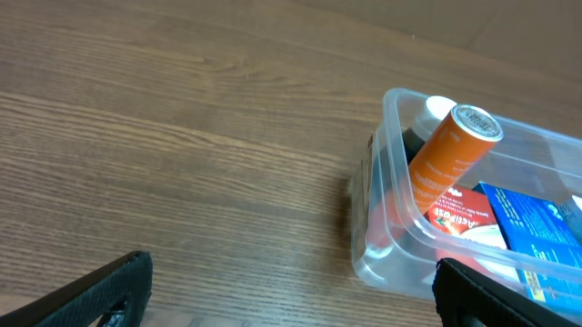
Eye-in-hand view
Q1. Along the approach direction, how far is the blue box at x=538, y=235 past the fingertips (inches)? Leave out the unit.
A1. 5.1

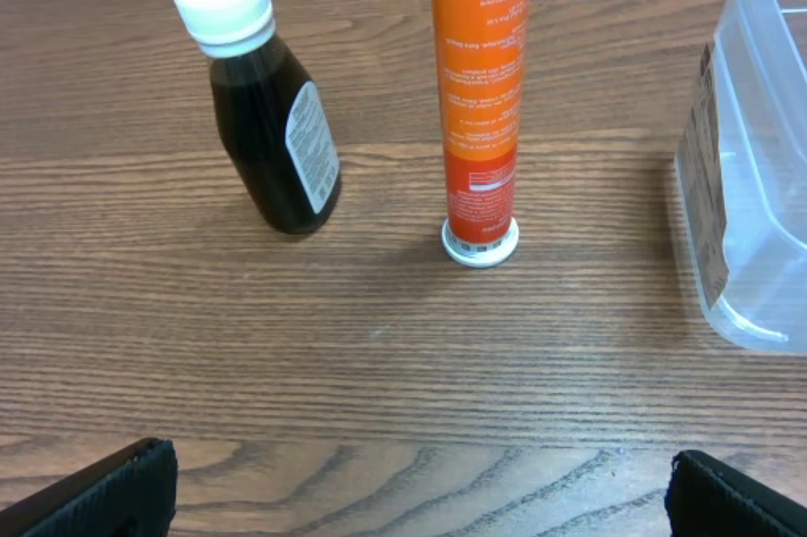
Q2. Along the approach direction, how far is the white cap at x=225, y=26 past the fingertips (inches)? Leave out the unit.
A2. 4.6

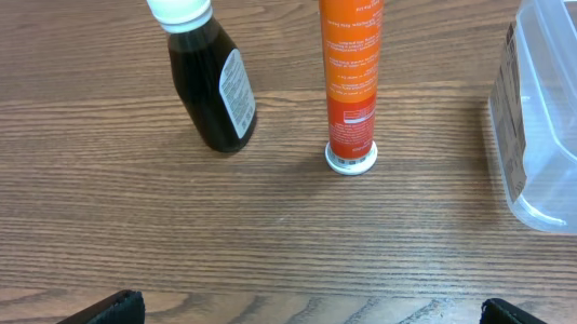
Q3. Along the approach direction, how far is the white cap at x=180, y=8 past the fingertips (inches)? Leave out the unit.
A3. 4.7

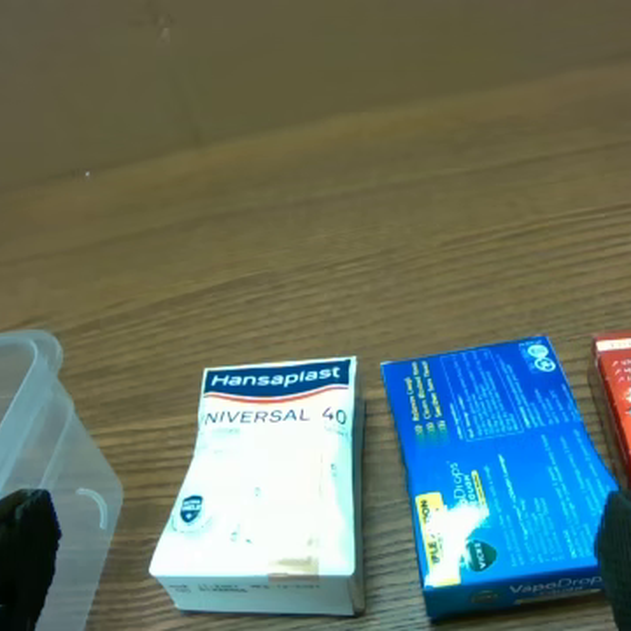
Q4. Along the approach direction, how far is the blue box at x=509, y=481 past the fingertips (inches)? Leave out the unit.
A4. 3.9

